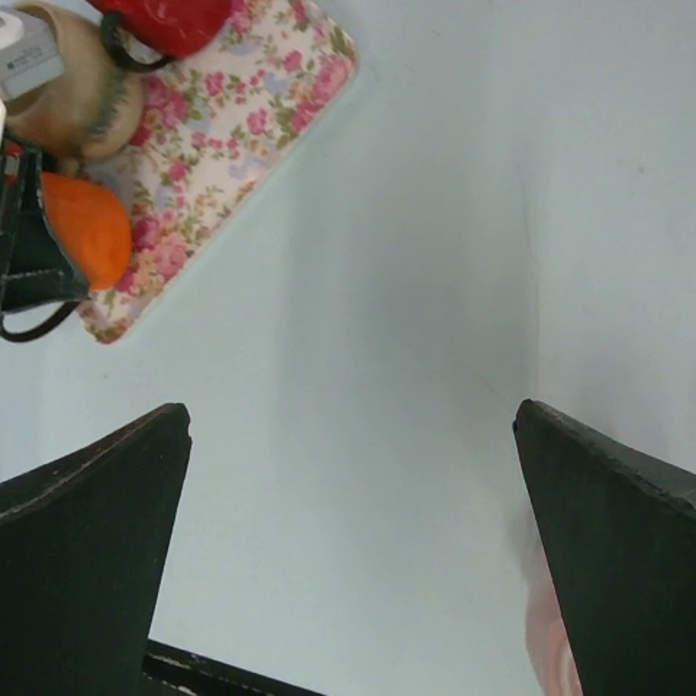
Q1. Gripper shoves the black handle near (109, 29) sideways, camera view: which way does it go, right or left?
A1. left

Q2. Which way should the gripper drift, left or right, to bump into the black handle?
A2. left

